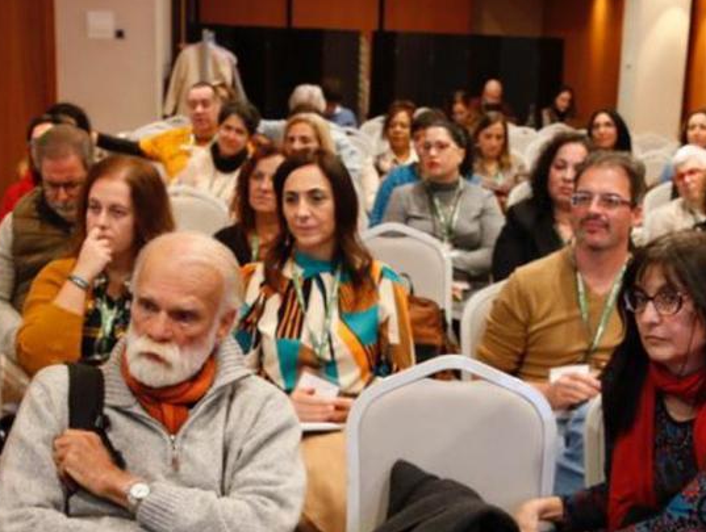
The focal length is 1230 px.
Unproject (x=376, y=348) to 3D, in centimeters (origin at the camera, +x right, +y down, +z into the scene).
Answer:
(6, 22, 322)

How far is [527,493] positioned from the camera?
2602 mm

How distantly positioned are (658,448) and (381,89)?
14.3 metres

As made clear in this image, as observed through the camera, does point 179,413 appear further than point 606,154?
No

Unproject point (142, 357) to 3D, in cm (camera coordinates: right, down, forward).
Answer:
(-39, 17, 231)

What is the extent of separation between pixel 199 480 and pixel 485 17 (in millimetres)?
17827

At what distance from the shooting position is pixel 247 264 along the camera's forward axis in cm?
362

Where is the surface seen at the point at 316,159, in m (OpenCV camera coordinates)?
(-0.10, -0.28, 3.37)

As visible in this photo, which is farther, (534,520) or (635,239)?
(635,239)

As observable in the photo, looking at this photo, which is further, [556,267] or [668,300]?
[556,267]

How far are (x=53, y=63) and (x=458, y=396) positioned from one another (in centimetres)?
906

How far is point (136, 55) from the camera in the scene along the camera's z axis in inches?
432

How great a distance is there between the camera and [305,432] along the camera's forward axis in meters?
3.03

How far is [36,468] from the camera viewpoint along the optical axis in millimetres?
2242

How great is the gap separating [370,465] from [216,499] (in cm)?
47

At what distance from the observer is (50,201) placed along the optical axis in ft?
12.6

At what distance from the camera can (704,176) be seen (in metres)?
4.60

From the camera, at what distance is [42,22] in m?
11.1

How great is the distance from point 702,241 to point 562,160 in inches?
90.9

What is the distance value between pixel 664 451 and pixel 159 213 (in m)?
1.54

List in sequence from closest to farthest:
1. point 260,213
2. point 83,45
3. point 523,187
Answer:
point 260,213, point 523,187, point 83,45

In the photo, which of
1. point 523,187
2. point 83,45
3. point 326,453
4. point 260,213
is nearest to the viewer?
point 326,453

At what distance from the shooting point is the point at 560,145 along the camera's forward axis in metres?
4.56
